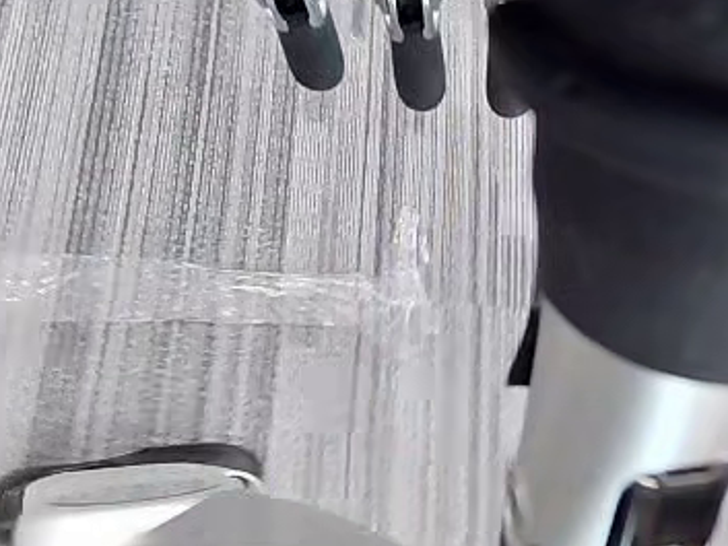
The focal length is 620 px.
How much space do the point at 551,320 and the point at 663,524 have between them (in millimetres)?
27

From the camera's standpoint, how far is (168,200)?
0.638 metres

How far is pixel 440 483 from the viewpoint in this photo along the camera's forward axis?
0.615m

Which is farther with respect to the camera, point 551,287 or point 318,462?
point 318,462

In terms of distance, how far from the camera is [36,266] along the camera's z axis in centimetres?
61.8

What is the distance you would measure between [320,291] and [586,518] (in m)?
0.568

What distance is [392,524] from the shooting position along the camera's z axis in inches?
23.75

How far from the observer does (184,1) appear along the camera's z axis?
67.4cm

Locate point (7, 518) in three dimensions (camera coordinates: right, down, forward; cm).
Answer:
(-27.7, 19.3, 58.4)

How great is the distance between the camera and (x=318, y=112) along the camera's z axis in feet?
2.188

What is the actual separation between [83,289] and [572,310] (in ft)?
2.023

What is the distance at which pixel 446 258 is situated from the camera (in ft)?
2.145

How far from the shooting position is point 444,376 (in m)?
0.633

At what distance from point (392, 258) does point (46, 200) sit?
315mm

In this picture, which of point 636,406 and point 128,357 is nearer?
point 636,406

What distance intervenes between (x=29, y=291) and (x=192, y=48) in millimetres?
273

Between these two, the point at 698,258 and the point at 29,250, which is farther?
the point at 29,250

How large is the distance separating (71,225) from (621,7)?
2.112ft

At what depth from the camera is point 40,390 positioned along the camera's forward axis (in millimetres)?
602

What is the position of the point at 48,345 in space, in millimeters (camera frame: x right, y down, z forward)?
(-263, 59, 608)

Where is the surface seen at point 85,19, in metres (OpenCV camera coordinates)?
(-0.268, -0.251, 0.662)
